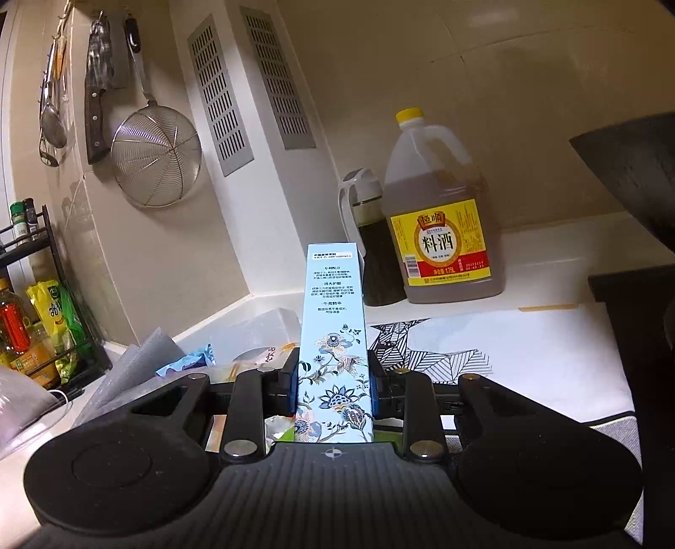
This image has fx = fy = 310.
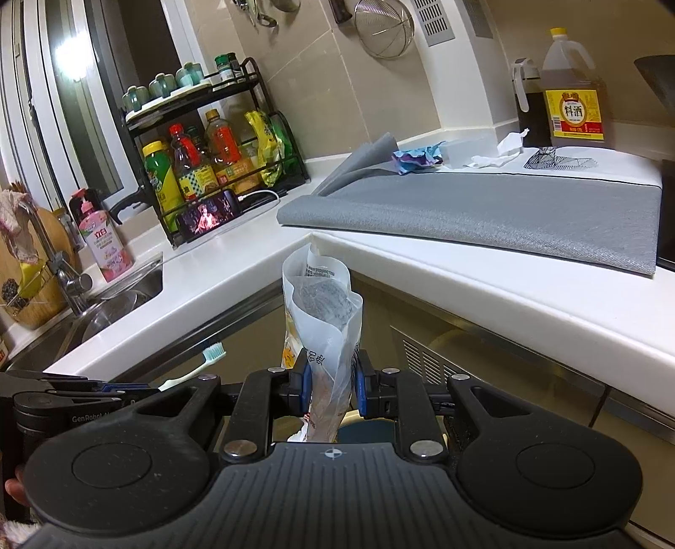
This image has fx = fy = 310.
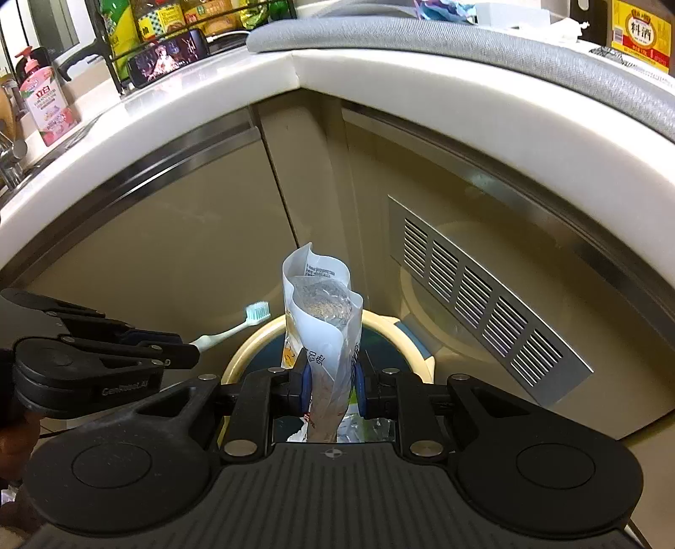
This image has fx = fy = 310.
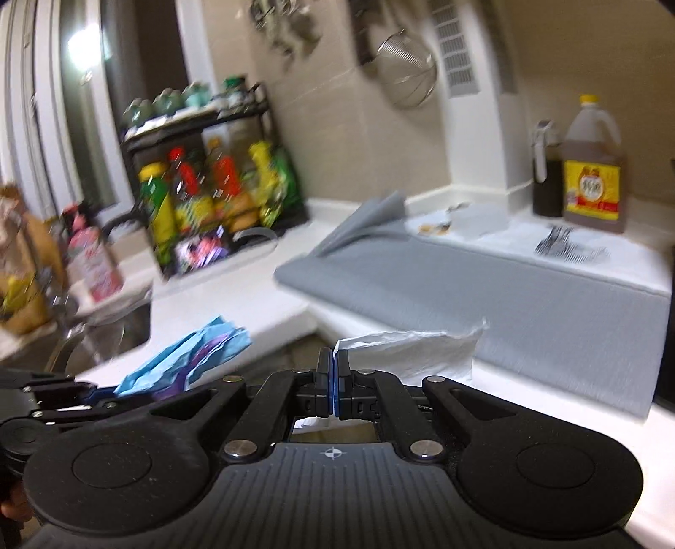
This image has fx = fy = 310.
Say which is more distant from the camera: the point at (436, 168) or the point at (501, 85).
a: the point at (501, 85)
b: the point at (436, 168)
b
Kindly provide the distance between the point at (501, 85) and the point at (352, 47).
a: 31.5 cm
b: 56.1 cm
a
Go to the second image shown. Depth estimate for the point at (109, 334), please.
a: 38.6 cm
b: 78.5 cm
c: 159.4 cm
a
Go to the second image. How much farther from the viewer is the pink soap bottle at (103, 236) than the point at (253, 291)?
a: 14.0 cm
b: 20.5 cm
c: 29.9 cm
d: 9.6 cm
c
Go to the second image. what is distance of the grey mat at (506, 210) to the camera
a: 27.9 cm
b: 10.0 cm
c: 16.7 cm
a
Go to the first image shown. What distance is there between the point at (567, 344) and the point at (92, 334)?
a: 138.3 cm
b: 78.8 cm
b
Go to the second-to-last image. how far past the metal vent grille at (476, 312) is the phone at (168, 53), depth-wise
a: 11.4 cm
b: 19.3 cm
b
